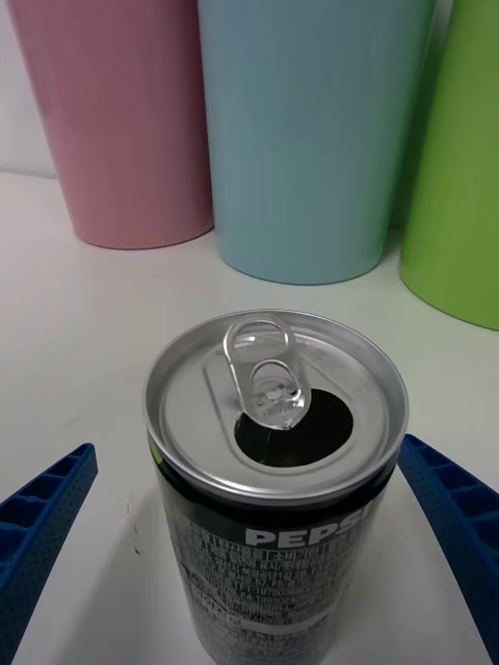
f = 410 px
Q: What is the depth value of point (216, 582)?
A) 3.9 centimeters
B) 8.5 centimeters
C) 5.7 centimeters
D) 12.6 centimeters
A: B)
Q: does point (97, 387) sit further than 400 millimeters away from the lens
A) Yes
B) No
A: B)
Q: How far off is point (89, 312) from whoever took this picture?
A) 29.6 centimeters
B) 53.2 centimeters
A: A)
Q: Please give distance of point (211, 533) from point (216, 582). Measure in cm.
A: 2.1 centimeters
